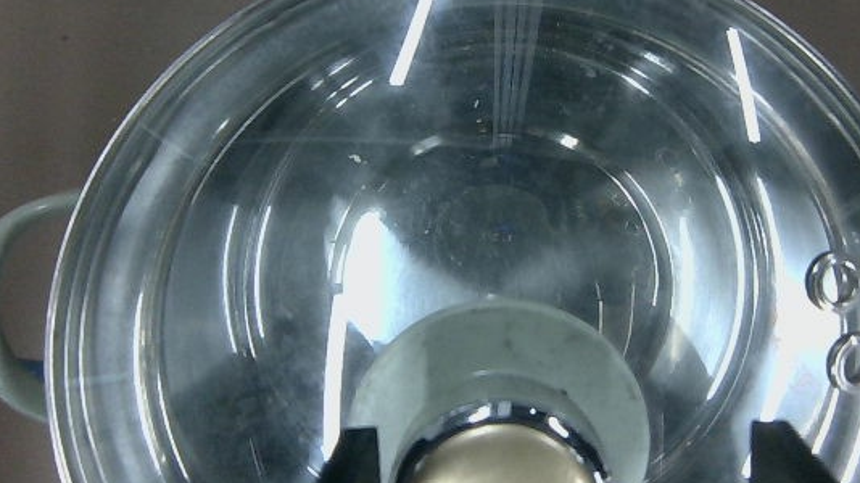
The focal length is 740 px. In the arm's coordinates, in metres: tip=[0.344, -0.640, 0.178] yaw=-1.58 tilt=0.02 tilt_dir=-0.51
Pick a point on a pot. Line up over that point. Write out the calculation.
Pot: at (274, 251)
Where the gripper would land: (562, 454)
Gap right in the picture ~ -0.080 m
Gap up in the picture ~ 0.033 m
Picture right, in the arm's axes = (cos(yaw), sin(yaw)) = (cos(-1.58), sin(-1.58)) = (-0.009, -1.000)
Picture up, in the arm's axes = (-sin(yaw), cos(yaw)) = (1.000, -0.009)
Move = gap right * picture right + gap up * picture up = -0.080 * (-0.009, -1.000) + 0.033 * (1.000, -0.009) = (0.034, 0.080) m
New position = tip + move = (0.344, -0.640) + (0.034, 0.080) = (0.378, -0.560) m
Length of the move = sqrt(0.034**2 + 0.080**2) = 0.087 m
Lined up to begin with (within 0.02 m)? 0.087 >= 0.02, so no
